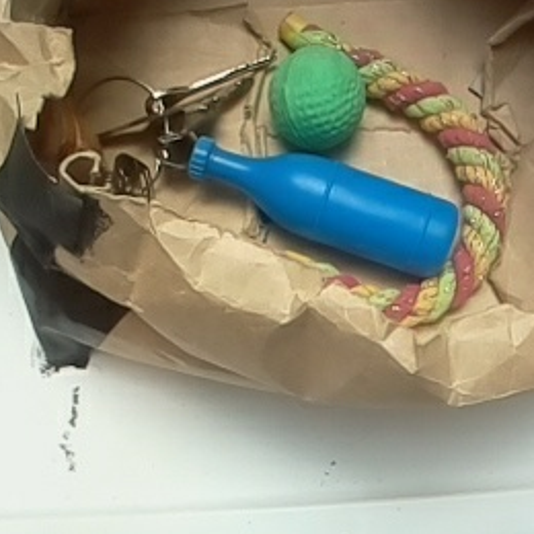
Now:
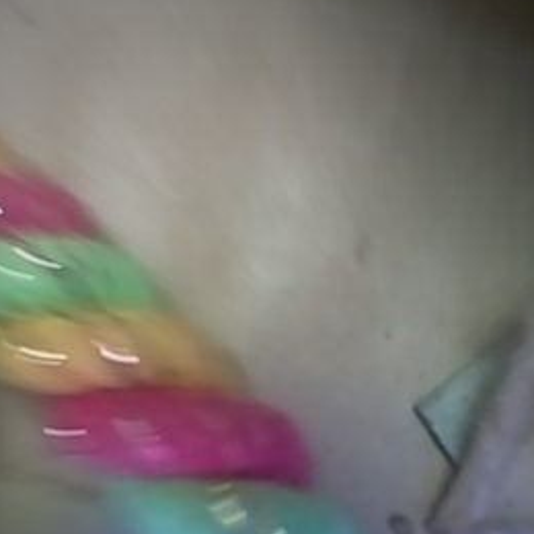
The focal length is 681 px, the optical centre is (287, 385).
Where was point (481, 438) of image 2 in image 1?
[485, 88]
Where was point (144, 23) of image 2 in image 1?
[374, 19]
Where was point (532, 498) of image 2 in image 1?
[502, 98]
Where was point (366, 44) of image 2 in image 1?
[428, 9]
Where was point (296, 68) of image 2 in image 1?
[414, 19]
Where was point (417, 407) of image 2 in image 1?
[468, 86]
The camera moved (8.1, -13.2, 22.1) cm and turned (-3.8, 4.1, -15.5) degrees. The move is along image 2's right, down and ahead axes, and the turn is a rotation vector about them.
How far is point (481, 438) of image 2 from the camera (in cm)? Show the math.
Match in image 1: (485, 88)
Lens distortion: too large to triangulate
Estimated depth ~ 7.4 cm
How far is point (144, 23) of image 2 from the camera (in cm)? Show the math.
Match in image 1: (374, 19)
Lens distortion: too large to triangulate
Estimated depth ~ 7.5 cm
